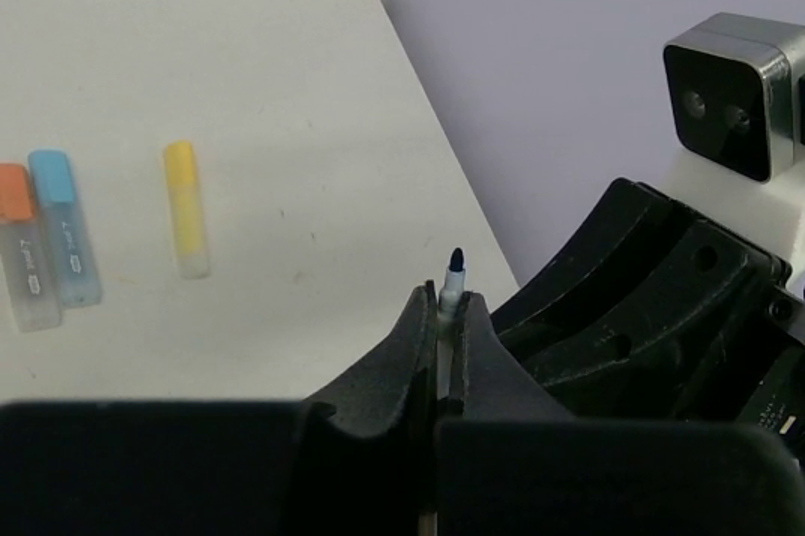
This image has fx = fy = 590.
1. Calling sorted(objects, key=lambda o: o.y) on pixel coordinates with y pointing down, which is last, the blue cap at pixel (51, 173) or the translucent light blue highlighter at pixel (78, 281)?
the translucent light blue highlighter
2. If this photo were placed immediately to the right of another photo, would the translucent light blue highlighter at pixel (78, 281) be closer to the join than to this photo's outer edge?
yes
3. If the photo is cropped starting at the lower edge, would the blue cap at pixel (51, 173) be removed before the translucent light blue highlighter at pixel (78, 281)?
no
